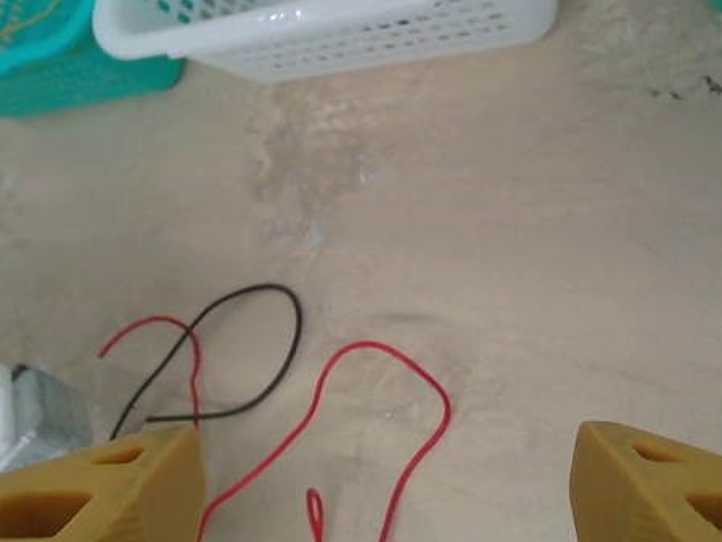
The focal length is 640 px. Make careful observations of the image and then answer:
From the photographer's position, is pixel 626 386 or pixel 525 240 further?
pixel 525 240

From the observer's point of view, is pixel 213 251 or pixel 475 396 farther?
pixel 213 251

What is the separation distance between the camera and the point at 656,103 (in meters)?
0.292

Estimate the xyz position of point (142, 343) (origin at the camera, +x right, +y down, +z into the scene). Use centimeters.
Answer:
(-13.7, 4.5, 40.4)

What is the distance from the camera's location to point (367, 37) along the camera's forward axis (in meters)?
0.315

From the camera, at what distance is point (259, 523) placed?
1.098 ft

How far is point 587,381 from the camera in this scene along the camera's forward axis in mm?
278

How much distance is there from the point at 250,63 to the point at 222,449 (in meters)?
0.217

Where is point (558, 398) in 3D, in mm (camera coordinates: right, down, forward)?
(88, 56, 282)

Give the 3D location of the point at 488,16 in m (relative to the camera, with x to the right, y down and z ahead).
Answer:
(0.059, -0.119, 0.286)

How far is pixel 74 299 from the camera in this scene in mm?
444

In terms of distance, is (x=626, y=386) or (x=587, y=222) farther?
(x=587, y=222)

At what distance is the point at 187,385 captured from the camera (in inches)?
14.94

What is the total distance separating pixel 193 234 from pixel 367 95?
14.2 cm

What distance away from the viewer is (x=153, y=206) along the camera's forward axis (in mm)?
432

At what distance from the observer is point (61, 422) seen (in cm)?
22.9

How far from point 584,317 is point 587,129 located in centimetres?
9.4

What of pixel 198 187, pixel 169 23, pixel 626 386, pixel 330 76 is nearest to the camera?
pixel 626 386

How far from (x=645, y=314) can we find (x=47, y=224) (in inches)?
16.48

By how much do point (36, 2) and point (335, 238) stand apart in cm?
40.9

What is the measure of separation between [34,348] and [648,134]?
1.356 ft

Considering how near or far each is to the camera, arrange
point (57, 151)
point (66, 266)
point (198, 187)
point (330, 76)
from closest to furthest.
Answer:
point (330, 76), point (198, 187), point (66, 266), point (57, 151)

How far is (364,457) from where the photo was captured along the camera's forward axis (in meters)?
0.317
